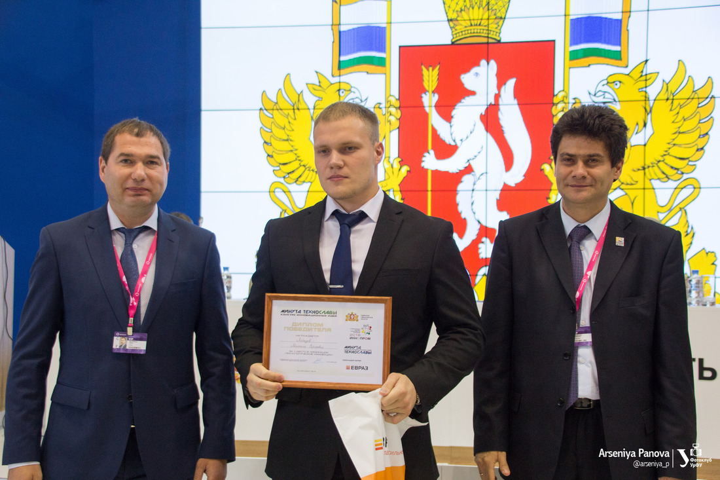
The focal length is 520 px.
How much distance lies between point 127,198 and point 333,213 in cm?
74

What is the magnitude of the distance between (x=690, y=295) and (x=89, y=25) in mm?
6762

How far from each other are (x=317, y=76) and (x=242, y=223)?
2.00 meters

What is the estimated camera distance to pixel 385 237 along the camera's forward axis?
1583 millimetres

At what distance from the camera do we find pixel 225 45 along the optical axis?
6344 millimetres

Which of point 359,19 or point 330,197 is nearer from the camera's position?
point 330,197

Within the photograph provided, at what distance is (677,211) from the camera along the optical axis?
18.8 feet

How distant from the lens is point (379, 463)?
53.8 inches

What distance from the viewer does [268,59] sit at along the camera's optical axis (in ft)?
20.7

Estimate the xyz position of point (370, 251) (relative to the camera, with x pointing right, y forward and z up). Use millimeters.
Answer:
(30, 1555, -35)

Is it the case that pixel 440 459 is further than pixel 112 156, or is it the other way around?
pixel 440 459

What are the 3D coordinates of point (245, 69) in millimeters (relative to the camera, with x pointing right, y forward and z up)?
(-1397, 6340, 2081)

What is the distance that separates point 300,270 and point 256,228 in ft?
15.9

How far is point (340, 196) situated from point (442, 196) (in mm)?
4585

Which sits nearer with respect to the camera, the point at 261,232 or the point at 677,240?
the point at 677,240

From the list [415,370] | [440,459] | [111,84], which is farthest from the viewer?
[111,84]

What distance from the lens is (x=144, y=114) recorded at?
6051 mm

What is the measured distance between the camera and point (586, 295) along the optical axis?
1788mm

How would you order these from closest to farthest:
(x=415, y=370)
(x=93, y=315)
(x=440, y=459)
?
(x=415, y=370)
(x=93, y=315)
(x=440, y=459)

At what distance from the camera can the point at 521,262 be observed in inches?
73.8

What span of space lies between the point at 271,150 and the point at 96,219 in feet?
15.0

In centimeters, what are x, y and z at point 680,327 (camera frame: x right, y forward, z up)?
(106, 171, -29)

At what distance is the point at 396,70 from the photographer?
6.11 m
